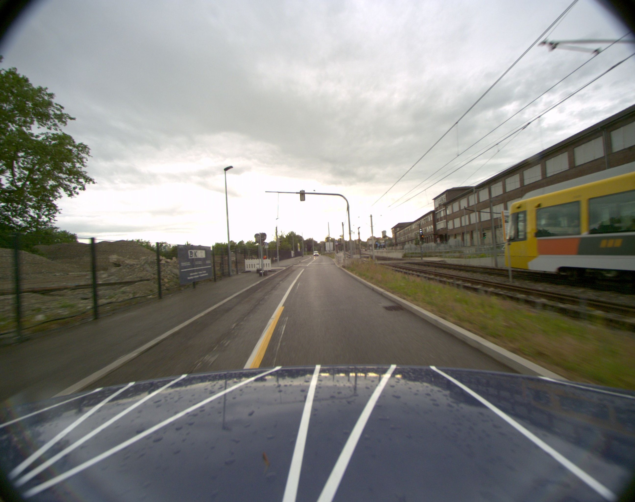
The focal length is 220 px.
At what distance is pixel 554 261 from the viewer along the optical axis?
27.2 feet

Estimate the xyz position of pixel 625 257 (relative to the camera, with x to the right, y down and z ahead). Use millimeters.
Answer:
(8775, 115, 6374)

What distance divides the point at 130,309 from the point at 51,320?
5.47ft

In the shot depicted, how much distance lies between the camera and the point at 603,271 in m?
6.89

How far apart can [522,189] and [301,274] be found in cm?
4592

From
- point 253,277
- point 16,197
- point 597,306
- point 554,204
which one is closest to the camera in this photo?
point 597,306

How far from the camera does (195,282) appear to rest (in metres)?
10.7

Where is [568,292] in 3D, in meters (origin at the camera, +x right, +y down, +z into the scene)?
(9.00, 1.41, 8.02)

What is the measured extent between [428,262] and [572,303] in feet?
56.9

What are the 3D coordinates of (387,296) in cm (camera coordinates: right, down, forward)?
(236, 147, 769)

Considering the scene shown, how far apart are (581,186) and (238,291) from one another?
13.4m

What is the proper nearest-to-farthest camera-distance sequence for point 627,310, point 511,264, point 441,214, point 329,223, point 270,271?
point 627,310
point 511,264
point 270,271
point 329,223
point 441,214

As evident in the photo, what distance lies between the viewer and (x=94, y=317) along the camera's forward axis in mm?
6440

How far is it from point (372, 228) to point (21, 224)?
42.0 meters

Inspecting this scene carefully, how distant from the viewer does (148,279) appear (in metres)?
11.1

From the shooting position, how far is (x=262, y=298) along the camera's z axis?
8513 mm

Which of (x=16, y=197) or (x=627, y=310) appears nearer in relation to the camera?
(x=627, y=310)

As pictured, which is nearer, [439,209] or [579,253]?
[579,253]

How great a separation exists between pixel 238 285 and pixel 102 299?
508cm

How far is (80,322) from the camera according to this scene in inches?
228

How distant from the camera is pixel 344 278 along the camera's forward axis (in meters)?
14.1

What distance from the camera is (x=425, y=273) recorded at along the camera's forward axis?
1548 cm

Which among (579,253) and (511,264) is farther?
(511,264)
